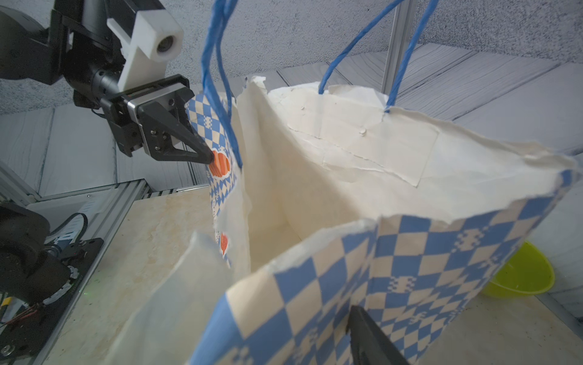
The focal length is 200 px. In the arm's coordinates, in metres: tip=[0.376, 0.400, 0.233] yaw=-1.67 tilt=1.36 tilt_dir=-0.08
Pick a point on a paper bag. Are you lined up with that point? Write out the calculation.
Paper bag: pixel (347, 151)
Spot straight below the gripper: below the picture
Error right in the picture ≈ 0.054 m
Error up in the picture ≈ 0.130 m
Picture right, in the arm's axes = (cos(yaw), sin(yaw)) = (cos(-1.67), sin(-1.67)) = (-0.099, -0.995)
Picture up, in the arm's axes = (-sin(yaw), cos(yaw)) = (0.995, -0.099)
Move = error right · picture right + error up · picture up = 0.054 · (-0.099, -0.995) + 0.130 · (0.995, -0.099) = (0.124, -0.067) m
Goal = tip + move = (0.376, 0.400) + (0.124, -0.067) = (0.500, 0.333) m
Length of the move = √(0.124² + (-0.067)²) = 0.141 m
Lined up (within 0.02 m)? 0.141 ≥ 0.02, so no
